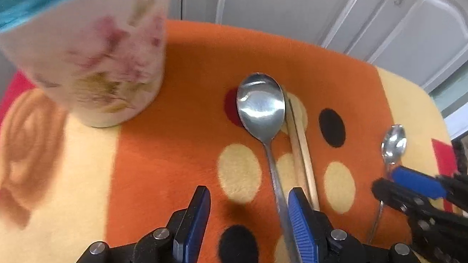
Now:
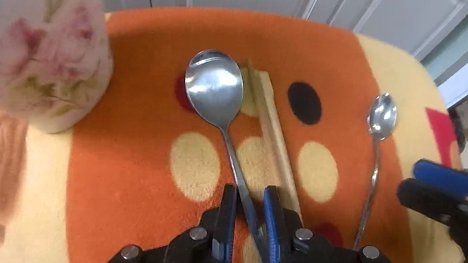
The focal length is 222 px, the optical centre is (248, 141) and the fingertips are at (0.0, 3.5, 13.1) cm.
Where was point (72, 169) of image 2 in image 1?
[118, 163]
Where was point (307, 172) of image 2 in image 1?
[330, 187]
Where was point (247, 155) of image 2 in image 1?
[284, 169]
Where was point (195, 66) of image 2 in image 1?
[247, 86]
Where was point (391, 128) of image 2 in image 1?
[401, 155]
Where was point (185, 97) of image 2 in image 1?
[235, 112]
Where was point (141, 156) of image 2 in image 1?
[189, 159]
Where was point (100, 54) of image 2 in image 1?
[160, 61]
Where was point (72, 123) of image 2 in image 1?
[121, 120]
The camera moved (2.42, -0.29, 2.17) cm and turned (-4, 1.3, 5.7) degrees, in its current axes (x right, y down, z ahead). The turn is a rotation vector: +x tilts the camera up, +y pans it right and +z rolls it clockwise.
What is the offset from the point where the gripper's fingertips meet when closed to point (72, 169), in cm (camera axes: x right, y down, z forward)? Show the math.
Match in image 1: (118, 163)
Lens distortion: too large to triangulate
Depth by eye: about 11.1 cm
Right of the camera: about -11.6 cm
Down from the camera: about 1.8 cm
Offset = (right, down, depth) - fingertips = (-11.6, 1.8, 11.1) - (0.0, 3.5, 13.1) = (-11.6, -1.7, -2.0) cm
Between the fingers? no
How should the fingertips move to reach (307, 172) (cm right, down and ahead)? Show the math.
Match in image 1: (330, 187)
Lens distortion: too large to triangulate
Depth by eye: about 14.1 cm
Right of the camera: about 3.9 cm
Down from the camera: about 2.0 cm
Offset = (right, down, depth) - fingertips = (3.9, 2.0, 14.1) - (0.0, 3.5, 13.1) = (3.9, -1.5, 1.0) cm
Between the fingers? maybe
